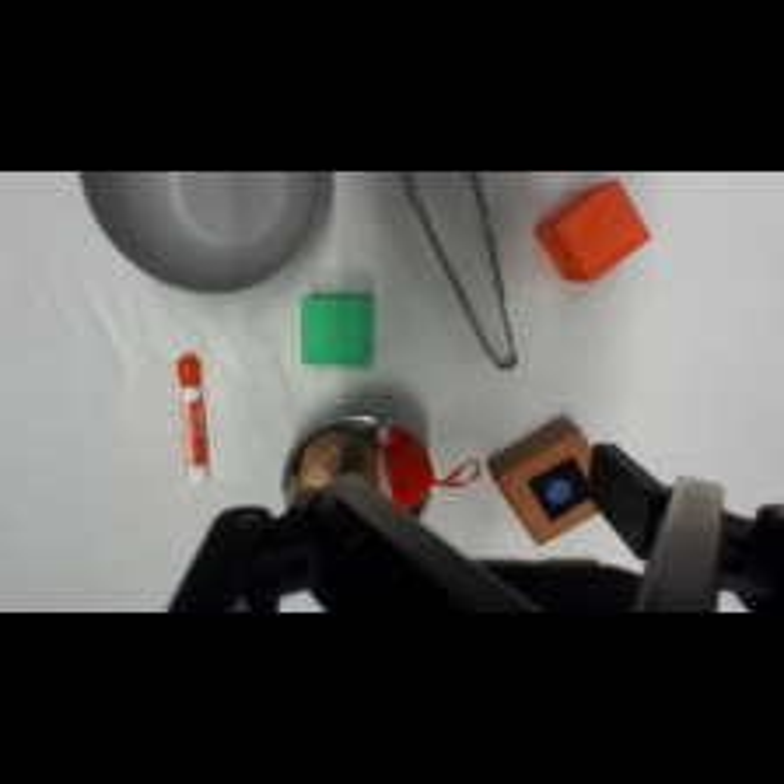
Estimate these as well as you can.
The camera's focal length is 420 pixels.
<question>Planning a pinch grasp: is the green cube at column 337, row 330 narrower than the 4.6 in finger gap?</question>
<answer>Yes.</answer>
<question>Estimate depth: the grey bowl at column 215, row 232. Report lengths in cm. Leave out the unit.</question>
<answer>37.2</answer>
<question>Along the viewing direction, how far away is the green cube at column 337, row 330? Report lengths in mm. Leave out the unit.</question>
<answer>347</answer>
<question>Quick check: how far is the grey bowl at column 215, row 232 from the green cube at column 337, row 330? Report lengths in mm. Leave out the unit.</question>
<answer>145</answer>
